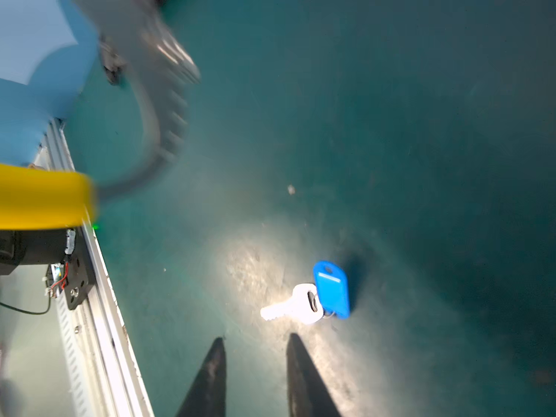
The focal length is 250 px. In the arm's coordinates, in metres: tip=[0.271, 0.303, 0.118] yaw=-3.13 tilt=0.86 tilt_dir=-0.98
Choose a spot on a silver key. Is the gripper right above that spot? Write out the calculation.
Silver key: pixel (294, 306)
Spot straight below the gripper: (324, 309)
Error right in the image ~ -0.026 m
Error up in the image ~ -0.002 m
Image right, in the arm's axes = (cos(yaw), sin(yaw)) = (cos(-3.13), sin(-3.13)) = (-1.000, -0.012)
Image up, in the arm's axes = (-sin(yaw), cos(yaw)) = (0.012, -1.000)
Move = error right * image right + error up * image up = -0.026 * (-1.000, -0.012) + (-0.002) * (0.012, -1.000) = (0.026, 0.002) m
Target = tip + move = (0.271, 0.303) + (0.026, 0.002) = (0.297, 0.305) m
Length of the move = sqrt(0.026**2 + 0.002**2) = 0.026 m
Lined up (within 0.02 m)? 0.026 >= 0.02, so no
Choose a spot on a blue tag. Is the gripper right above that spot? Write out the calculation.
Blue tag: pixel (331, 286)
Spot straight below the gripper: (324, 309)
Error right in the image ~ 0.009 m
Error up in the image ~ 0.015 m
Image right, in the arm's axes = (cos(yaw), sin(yaw)) = (cos(-3.13), sin(-3.13)) = (-1.000, -0.012)
Image up, in the arm's axes = (-sin(yaw), cos(yaw)) = (0.012, -1.000)
Move = error right * image right + error up * image up = 0.009 * (-1.000, -0.012) + 0.015 * (0.012, -1.000) = (-0.009, -0.015) m
Target = tip + move = (0.271, 0.303) + (-0.009, -0.015) = (0.262, 0.288) m
Length of the move = sqrt((-0.009)**2 + (-0.015)**2) = 0.017 m
Lined up (within 0.02 m)? 0.017 < 0.02, so yes
